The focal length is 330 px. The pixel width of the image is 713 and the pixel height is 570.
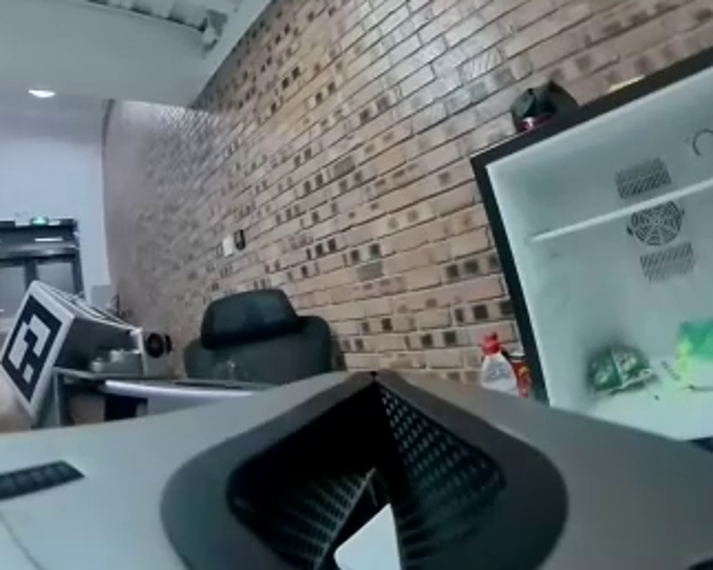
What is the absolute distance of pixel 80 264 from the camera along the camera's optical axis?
187.65 inches

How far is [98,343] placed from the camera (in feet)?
0.55

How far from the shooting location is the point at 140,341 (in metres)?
0.19

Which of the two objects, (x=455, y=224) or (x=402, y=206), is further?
(x=402, y=206)

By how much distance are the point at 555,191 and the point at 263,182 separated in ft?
3.95

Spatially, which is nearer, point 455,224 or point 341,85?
point 455,224

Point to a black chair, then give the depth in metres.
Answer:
(257, 332), 1.146 metres

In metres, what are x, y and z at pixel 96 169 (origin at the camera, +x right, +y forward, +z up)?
(-4.519, 4.690, 1.744)

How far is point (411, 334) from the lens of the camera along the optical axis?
994mm

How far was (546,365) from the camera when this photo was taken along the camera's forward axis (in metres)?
0.42

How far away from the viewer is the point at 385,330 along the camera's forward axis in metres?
1.06

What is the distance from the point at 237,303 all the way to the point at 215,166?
100.1cm

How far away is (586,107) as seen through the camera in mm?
299

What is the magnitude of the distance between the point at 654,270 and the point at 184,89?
7.902ft

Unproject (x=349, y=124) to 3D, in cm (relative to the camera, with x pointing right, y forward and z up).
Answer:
(-2.6, 99.4, 51.7)

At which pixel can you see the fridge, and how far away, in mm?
(672, 279), 413 mm

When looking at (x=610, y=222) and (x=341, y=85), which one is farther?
(x=341, y=85)

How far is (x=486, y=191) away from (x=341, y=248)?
29.13 inches

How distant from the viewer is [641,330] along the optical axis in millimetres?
465
